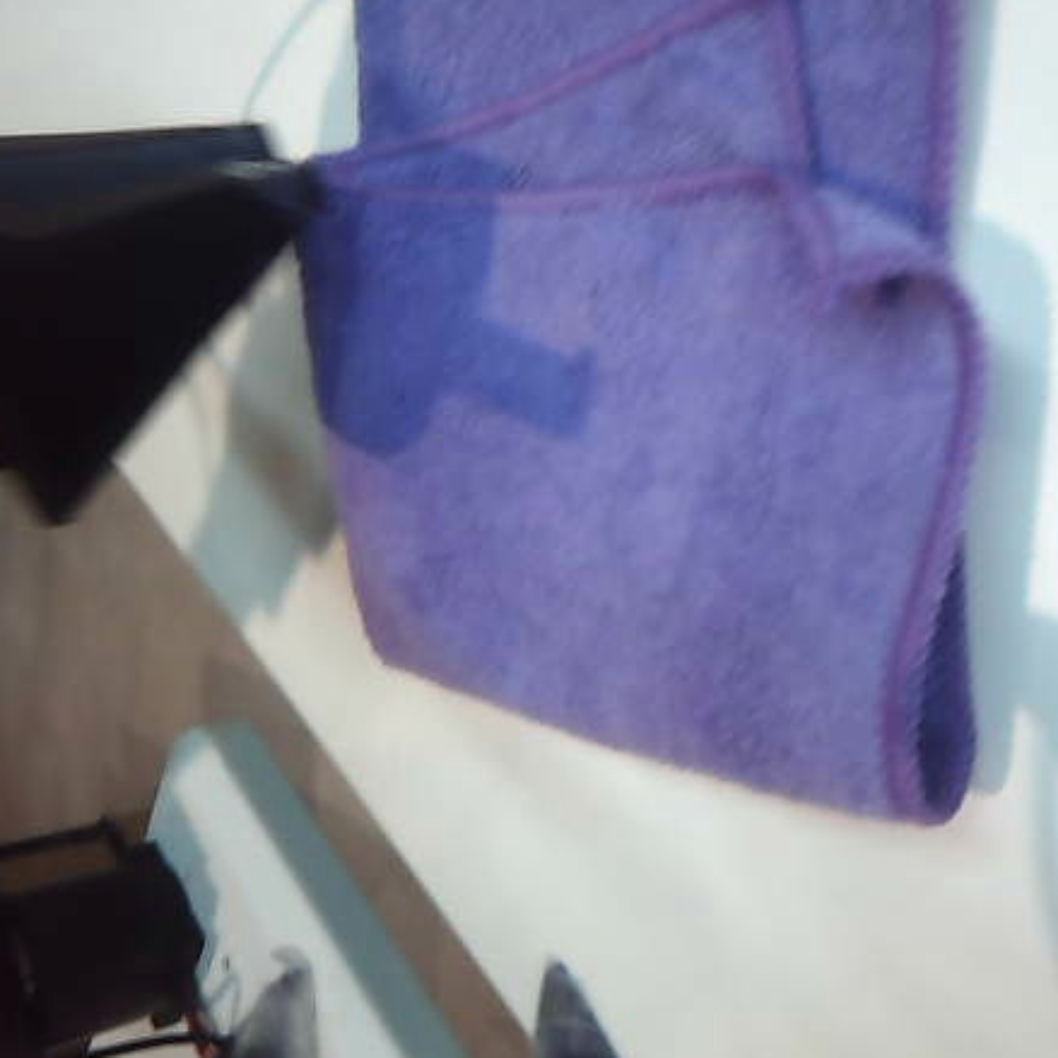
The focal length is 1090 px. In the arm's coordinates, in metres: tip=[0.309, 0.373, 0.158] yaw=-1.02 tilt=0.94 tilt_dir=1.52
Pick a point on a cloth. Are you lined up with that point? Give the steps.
Cloth: pixel (666, 403)
Going straight down, the gripper lands at: (1045, 754)
Offset right in the image ≈ -0.067 m
Offset up in the image ≈ 0.055 m
Image right, in the arm's axes = (cos(yaw), sin(yaw)) = (cos(-1.02), sin(-1.02)) = (0.523, -0.852)
Image up, in the arm's axes = (-sin(yaw), cos(yaw)) = (0.852, 0.523)
Move = offset right * image right + offset up * image up = -0.067 * (0.523, -0.852) + 0.055 * (0.852, 0.523) = (0.012, 0.086) m
Goal = tip + move = (0.309, 0.373) + (0.012, 0.086) = (0.321, 0.459) m
Distance to move = sqrt(0.012^2 + 0.086^2) = 0.087 m
Lined up (within 0.02 m)? 0.087 >= 0.02, so no
